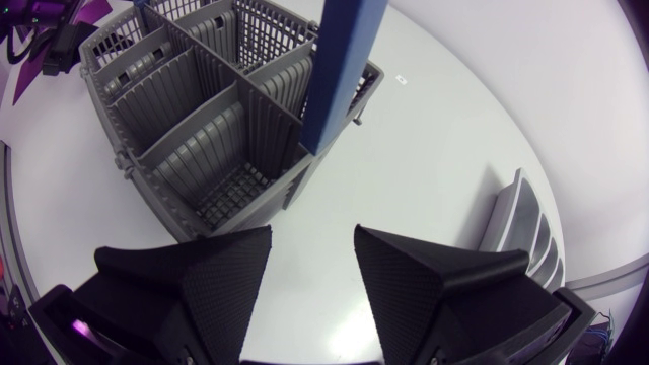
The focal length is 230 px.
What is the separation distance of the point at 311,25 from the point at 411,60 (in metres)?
0.284

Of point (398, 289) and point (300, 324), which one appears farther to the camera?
point (300, 324)

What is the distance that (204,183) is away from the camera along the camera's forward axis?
171 millimetres

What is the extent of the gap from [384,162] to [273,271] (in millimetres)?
169

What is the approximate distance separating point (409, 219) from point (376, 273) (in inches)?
6.58

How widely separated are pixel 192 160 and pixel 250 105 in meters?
0.055

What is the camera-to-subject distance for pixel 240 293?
0.084 meters

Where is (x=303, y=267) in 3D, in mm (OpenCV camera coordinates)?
(-11, 87, 197)

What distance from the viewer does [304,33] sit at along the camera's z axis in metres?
0.166

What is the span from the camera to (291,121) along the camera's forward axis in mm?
129

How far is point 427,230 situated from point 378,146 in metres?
0.116

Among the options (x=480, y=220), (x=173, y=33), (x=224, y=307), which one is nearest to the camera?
(x=224, y=307)

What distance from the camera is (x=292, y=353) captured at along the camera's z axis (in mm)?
161

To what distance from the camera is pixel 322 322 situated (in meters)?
0.179

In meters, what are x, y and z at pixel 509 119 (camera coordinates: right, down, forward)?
(0.474, -0.126, 0.404)

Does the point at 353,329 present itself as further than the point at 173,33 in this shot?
Yes

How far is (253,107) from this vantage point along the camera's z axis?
0.144 m

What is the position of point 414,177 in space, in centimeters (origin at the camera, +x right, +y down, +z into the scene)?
(12.0, 0.9, 26.2)

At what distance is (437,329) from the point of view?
44 mm

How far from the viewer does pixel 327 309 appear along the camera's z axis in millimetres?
185

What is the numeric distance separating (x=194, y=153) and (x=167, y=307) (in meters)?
0.118

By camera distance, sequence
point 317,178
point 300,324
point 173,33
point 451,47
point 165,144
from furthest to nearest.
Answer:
point 451,47, point 317,178, point 300,324, point 173,33, point 165,144

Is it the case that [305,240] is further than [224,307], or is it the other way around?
[305,240]
